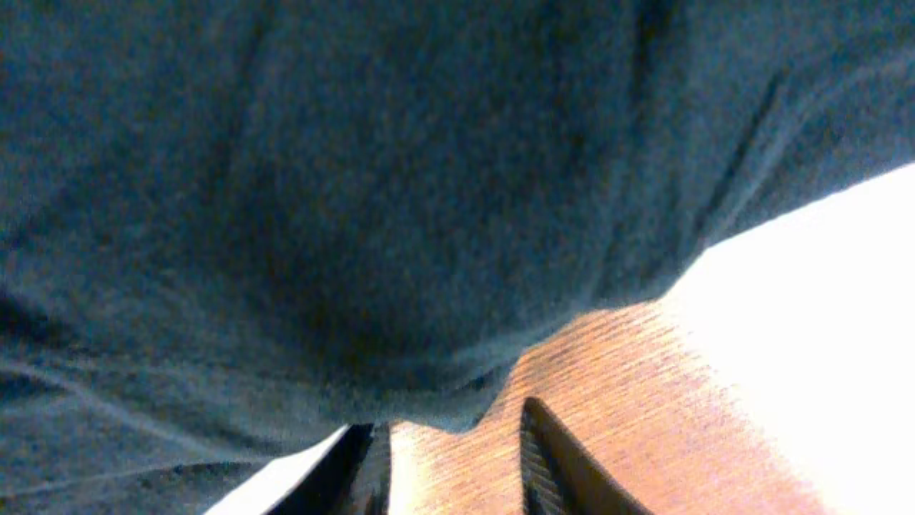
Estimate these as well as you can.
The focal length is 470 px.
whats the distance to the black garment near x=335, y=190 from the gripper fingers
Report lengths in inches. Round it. roughly 2 in
